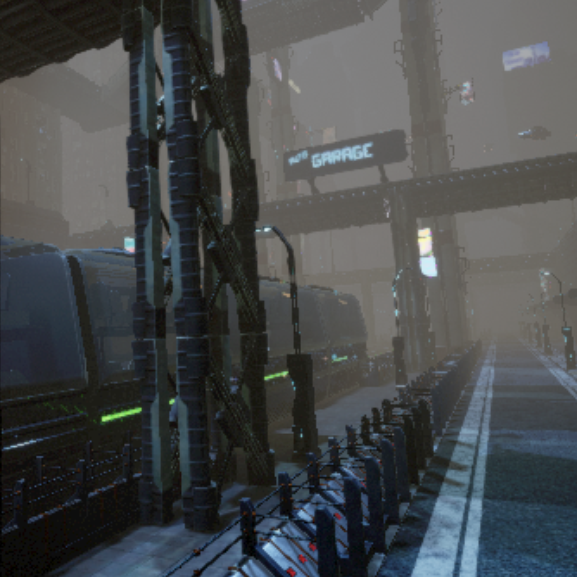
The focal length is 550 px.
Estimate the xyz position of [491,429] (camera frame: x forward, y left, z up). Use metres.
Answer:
(17.27, -5.56, -3.97)

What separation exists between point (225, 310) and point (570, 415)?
13.1 meters

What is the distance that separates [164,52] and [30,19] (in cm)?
451

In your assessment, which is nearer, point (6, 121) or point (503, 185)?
point (503, 185)

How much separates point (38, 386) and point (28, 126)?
52.9 meters

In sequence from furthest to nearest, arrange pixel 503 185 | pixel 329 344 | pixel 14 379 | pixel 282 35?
1. pixel 282 35
2. pixel 503 185
3. pixel 329 344
4. pixel 14 379

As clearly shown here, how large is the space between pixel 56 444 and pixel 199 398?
2665mm

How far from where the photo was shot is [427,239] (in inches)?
1472

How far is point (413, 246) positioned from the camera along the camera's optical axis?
3761 cm

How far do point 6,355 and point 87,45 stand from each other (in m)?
7.47

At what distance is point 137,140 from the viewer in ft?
30.8

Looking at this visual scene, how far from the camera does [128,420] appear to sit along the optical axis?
10992 millimetres

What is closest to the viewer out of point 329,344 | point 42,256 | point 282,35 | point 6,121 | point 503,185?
point 42,256

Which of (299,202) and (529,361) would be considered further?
(529,361)

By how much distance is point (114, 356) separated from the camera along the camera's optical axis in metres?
14.6

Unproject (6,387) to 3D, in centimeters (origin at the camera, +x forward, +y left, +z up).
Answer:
(873, 479, -169)

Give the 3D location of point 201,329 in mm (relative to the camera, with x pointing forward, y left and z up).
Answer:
(8878, 1460, -648)

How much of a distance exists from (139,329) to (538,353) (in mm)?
50241

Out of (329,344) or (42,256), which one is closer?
(42,256)

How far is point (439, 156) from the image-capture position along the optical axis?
4662cm

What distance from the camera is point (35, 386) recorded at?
10.1 m

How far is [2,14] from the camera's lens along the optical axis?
433 inches

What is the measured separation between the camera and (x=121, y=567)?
7.38 m
